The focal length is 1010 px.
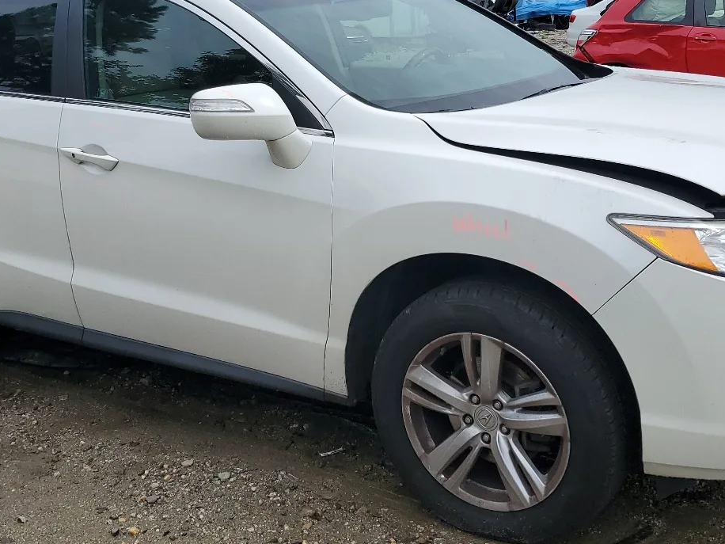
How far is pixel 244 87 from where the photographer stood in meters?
3.10

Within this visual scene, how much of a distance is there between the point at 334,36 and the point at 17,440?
2.06m

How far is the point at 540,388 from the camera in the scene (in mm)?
2898

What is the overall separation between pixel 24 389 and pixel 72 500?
1.19m

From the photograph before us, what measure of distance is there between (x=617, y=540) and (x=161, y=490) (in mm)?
1572

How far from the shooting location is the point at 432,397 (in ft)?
10.1

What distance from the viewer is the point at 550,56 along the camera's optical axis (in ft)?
13.6

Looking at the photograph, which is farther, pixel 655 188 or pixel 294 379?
pixel 294 379

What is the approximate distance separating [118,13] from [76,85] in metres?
0.32

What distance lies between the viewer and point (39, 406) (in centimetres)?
442

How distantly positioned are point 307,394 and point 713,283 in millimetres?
1441

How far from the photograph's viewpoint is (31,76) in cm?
401

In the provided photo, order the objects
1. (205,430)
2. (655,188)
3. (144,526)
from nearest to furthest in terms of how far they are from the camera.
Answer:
(655,188) → (144,526) → (205,430)

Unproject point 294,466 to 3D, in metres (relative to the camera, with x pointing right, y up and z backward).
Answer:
(-0.25, -0.71, -3.73)

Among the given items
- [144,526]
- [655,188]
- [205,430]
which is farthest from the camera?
[205,430]

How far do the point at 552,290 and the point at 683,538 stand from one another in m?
0.94

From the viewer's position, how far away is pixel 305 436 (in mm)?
3961

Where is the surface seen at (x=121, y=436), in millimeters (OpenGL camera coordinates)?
(-960, -655, -4056)

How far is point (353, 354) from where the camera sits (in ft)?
10.7

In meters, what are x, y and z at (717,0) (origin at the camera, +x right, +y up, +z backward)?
(3.75, 2.87, -10.58)

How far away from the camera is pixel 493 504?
10.0ft

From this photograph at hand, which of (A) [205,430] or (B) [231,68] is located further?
(A) [205,430]

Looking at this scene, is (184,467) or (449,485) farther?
(184,467)
